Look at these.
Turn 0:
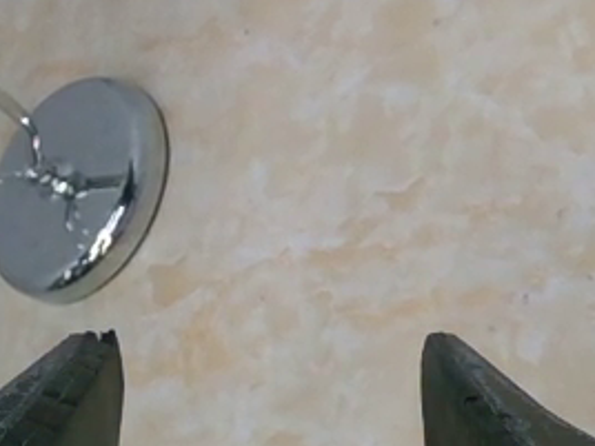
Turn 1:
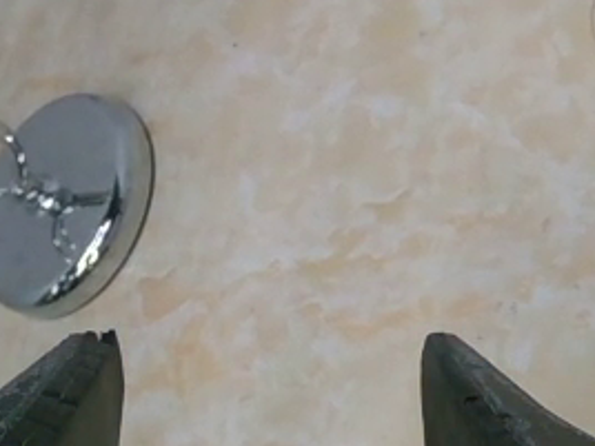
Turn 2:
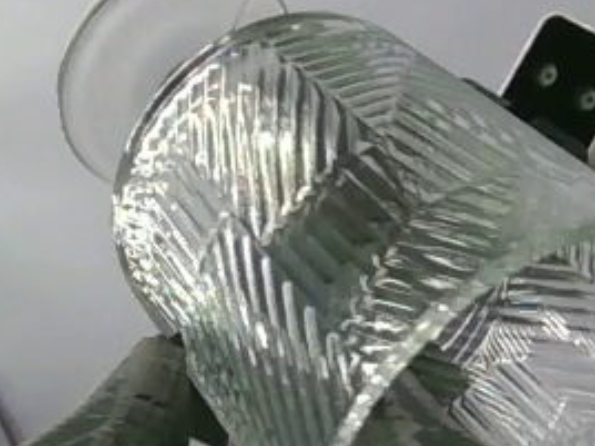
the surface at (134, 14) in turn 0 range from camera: 64 cm.
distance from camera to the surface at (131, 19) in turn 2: 77 cm.
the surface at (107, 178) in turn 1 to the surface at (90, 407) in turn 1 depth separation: 45 cm.
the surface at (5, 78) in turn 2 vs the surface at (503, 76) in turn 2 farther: The surface at (5, 78) in turn 2.
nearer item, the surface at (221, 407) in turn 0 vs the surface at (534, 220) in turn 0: The surface at (534, 220) in turn 0.
